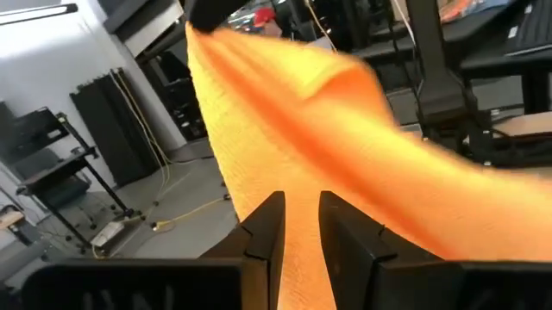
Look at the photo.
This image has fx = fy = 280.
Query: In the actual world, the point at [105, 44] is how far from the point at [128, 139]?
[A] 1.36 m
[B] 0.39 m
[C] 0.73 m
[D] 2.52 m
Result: A
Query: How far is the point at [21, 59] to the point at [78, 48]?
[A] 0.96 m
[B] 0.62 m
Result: B
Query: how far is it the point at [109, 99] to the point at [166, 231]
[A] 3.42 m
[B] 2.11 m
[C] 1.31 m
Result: B
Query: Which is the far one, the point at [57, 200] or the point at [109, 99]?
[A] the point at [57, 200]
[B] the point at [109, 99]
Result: B
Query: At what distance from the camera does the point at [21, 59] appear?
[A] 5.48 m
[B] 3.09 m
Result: B
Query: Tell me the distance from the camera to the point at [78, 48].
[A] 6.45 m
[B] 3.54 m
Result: B
